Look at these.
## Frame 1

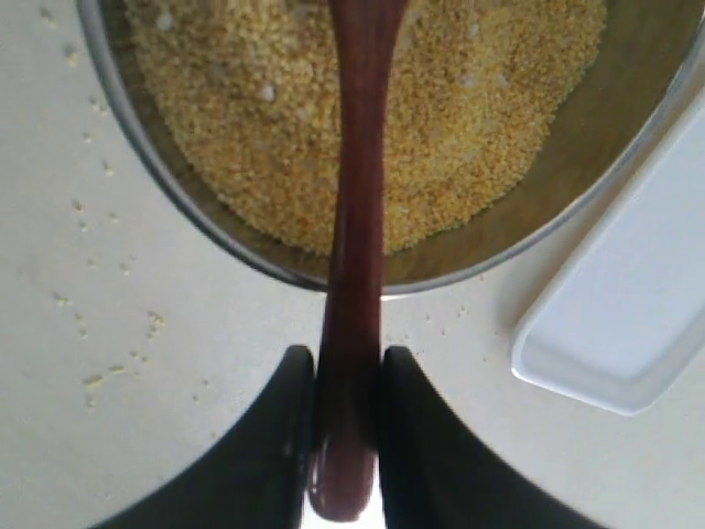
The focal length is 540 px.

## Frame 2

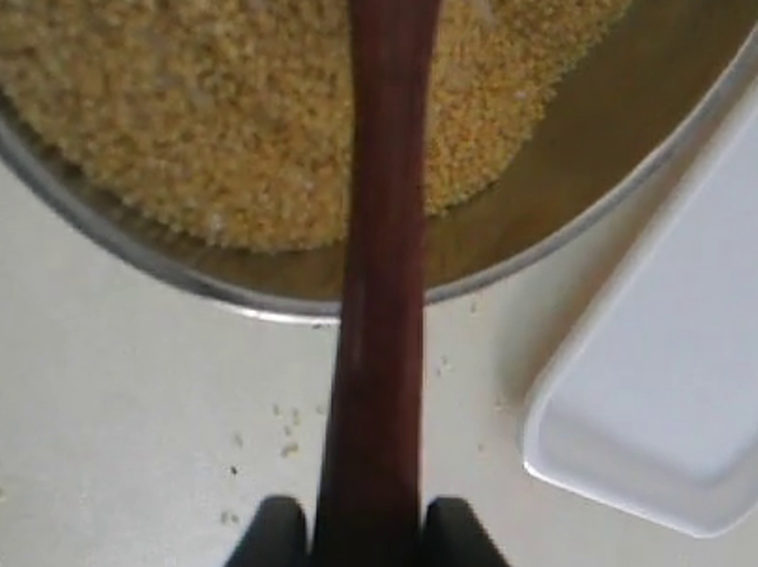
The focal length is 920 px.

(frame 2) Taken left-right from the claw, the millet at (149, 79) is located 1 in to the left.
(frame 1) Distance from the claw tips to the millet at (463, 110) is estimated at 3 in.
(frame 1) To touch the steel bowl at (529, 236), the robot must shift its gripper 2 in to the right, 1 in up and 1 in forward.
